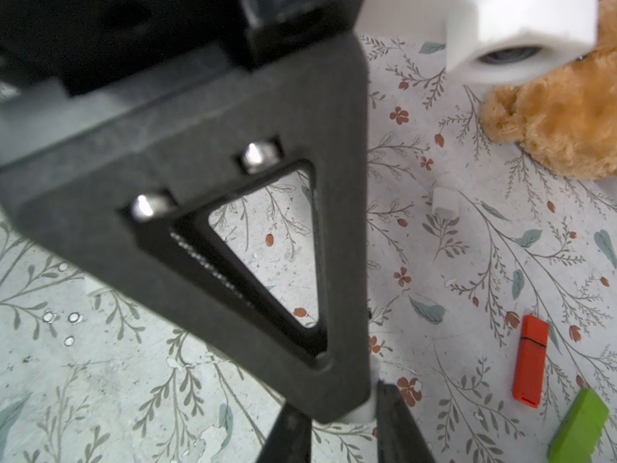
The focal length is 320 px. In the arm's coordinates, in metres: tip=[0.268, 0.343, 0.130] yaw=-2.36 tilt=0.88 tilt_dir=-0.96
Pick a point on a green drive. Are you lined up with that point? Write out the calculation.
Green drive: at (580, 433)
Spot straight below the gripper: (346, 404)
Gap right in the picture ≈ 0.181 m
Gap up in the picture ≈ -0.028 m
Picture right, in the arm's axes = (cos(yaw), sin(yaw)) = (cos(-2.36), sin(-2.36)) = (-0.710, -0.704)
Picture up, in the arm's axes = (-sin(yaw), cos(yaw)) = (0.704, -0.710)
Move = gap right * picture right + gap up * picture up = 0.181 * (-0.710, -0.704) + (-0.028) * (0.704, -0.710) = (-0.148, -0.108) m
New position = tip + move = (0.268, 0.343) + (-0.148, -0.108) = (0.120, 0.235) m
Distance to move = sqrt((-0.148)^2 + (-0.108)^2) = 0.183 m
Lined up (within 0.02 m)? 0.183 >= 0.02, so no
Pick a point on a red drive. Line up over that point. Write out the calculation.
Red drive: at (530, 362)
Spot straight below the gripper: (346, 404)
Gap right in the picture ≈ 0.153 m
Gap up in the picture ≈ 0.013 m
Picture right, in the arm's axes = (cos(yaw), sin(yaw)) = (cos(-2.36), sin(-2.36)) = (-0.710, -0.704)
Picture up, in the arm's axes = (-sin(yaw), cos(yaw)) = (0.704, -0.710)
Move = gap right * picture right + gap up * picture up = 0.153 * (-0.710, -0.704) + 0.013 * (0.704, -0.710) = (-0.099, -0.117) m
New position = tip + move = (0.268, 0.343) + (-0.099, -0.117) = (0.169, 0.226) m
Distance to move = sqrt((-0.099)^2 + (-0.117)^2) = 0.153 m
Already lined up (within 0.02 m)? 0.153 >= 0.02, so no
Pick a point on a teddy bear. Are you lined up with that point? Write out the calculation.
Teddy bear: at (609, 100)
Spot straight below the gripper: (346, 404)
Gap right in the picture ≈ 0.187 m
Gap up in the picture ≈ 0.165 m
Picture right, in the arm's axes = (cos(yaw), sin(yaw)) = (cos(-2.36), sin(-2.36)) = (-0.710, -0.704)
Picture up, in the arm's axes = (-sin(yaw), cos(yaw)) = (0.704, -0.710)
Move = gap right * picture right + gap up * picture up = 0.187 * (-0.710, -0.704) + 0.165 * (0.704, -0.710) = (-0.017, -0.249) m
New position = tip + move = (0.268, 0.343) + (-0.017, -0.249) = (0.251, 0.094) m
Distance to move = sqrt((-0.017)^2 + (-0.249)^2) = 0.250 m
Lined up (within 0.02 m)? 0.250 >= 0.02, so no
